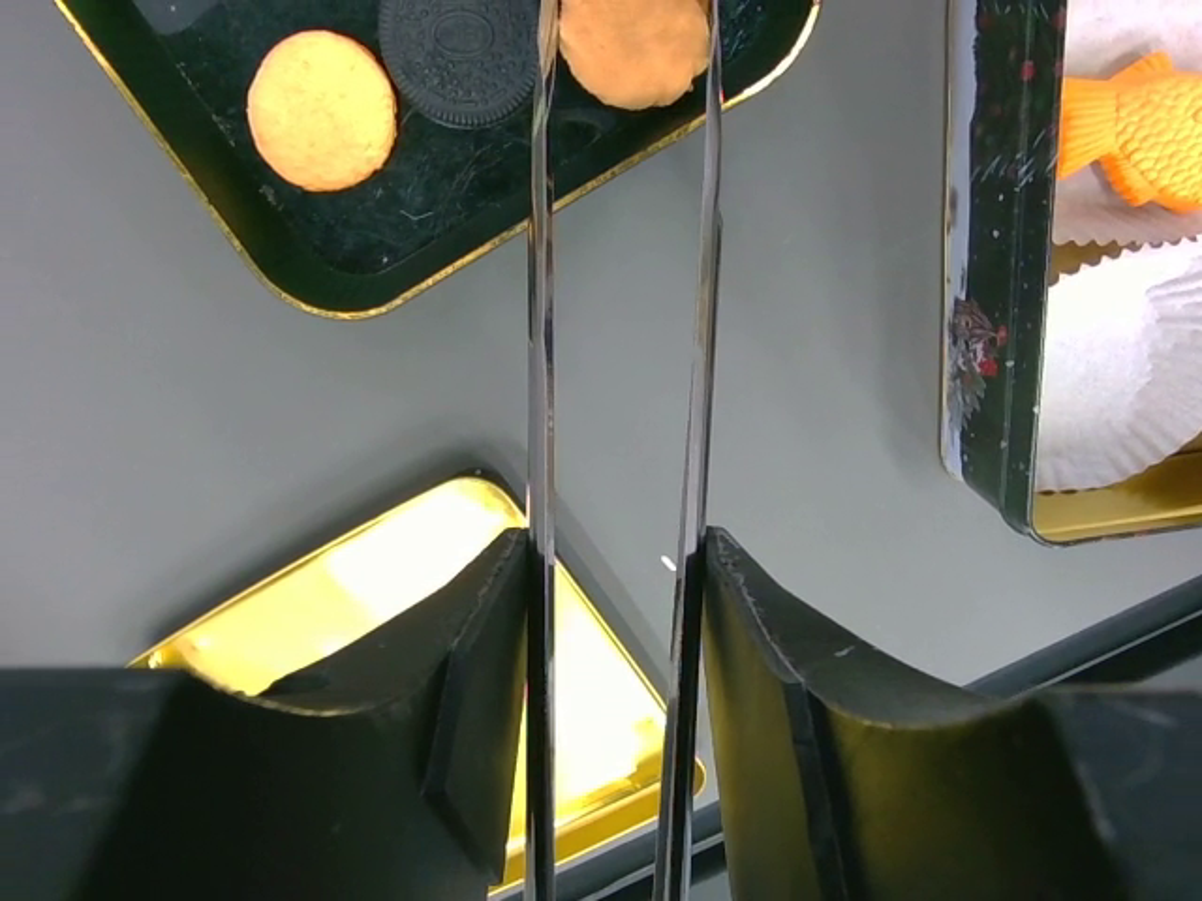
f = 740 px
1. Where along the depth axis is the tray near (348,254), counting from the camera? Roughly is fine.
9 inches
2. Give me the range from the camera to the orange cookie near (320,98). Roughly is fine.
8 inches
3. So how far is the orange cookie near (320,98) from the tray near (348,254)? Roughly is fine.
2 inches
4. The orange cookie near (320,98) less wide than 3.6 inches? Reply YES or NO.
YES
